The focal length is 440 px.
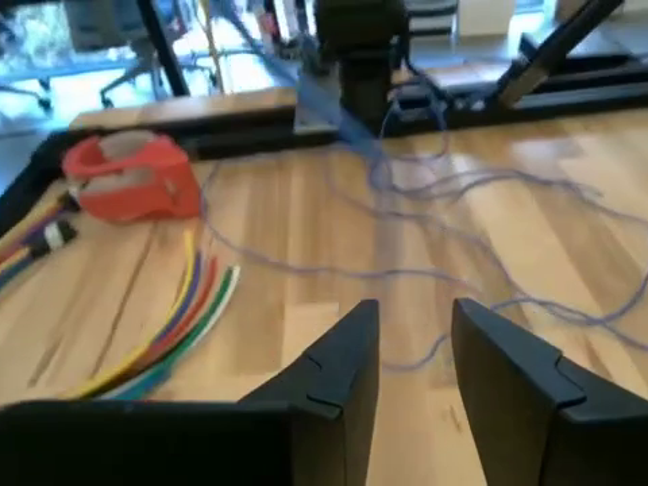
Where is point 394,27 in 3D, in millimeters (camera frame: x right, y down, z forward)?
(67, -204, 410)

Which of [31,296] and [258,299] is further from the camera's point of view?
[31,296]

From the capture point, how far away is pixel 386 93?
46.9 centimetres

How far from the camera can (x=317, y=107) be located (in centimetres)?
51.9

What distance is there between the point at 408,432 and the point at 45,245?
37.0 cm

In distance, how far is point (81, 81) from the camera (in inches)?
137.25

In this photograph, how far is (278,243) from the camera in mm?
394

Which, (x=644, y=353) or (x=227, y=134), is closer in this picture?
(x=644, y=353)

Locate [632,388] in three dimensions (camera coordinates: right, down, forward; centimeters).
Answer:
(18.7, 8.8, 24.6)

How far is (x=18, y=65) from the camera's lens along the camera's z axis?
3225 millimetres

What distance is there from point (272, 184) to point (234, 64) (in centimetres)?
304.4

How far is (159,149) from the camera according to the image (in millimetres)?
421

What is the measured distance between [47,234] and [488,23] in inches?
118.86

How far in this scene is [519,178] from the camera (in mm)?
411

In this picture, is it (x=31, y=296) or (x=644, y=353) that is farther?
(x=31, y=296)

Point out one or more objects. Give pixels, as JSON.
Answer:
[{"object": "wire", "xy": [504, 272]}]

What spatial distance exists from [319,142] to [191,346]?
277 millimetres

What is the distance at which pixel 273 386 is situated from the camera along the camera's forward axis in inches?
2.55
